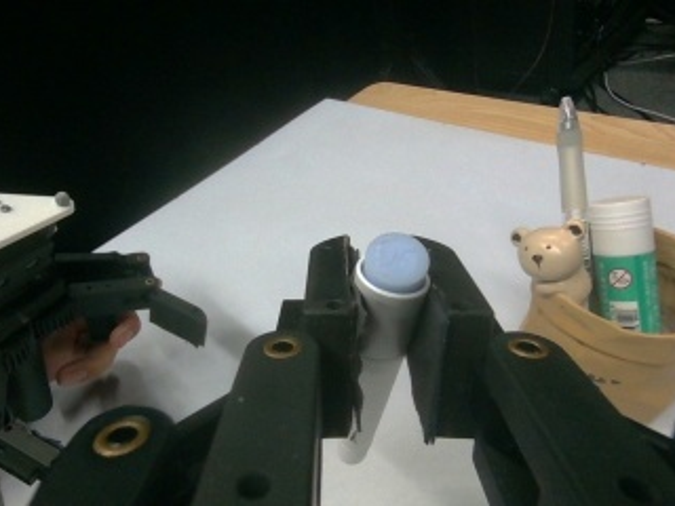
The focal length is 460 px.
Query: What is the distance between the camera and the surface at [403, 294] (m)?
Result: Roughly 0.085 m.
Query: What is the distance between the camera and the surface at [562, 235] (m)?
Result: Roughly 0.202 m.
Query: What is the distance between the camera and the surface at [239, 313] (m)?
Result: Roughly 0.368 m.
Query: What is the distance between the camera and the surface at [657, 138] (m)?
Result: Roughly 0.422 m.
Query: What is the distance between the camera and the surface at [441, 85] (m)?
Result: Roughly 1.525 m.
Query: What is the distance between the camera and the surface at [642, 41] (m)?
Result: Roughly 1.759 m.
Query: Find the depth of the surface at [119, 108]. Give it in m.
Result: Close to 0.839 m.
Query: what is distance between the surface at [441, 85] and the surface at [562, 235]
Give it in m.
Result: Approximately 1.454 m.
